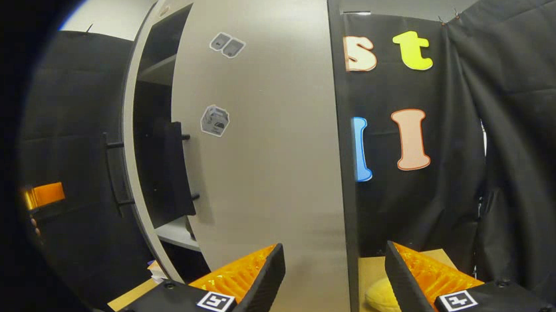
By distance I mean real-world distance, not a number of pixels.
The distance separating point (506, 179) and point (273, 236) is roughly 88.5 centimeters.
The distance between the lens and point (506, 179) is 44.7 centimeters.
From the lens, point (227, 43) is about 27.5 centimeters away.
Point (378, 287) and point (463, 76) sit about 115.4 centimeters from each other.
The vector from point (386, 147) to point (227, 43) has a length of 83.2 centimeters.
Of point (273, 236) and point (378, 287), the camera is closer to point (273, 236).
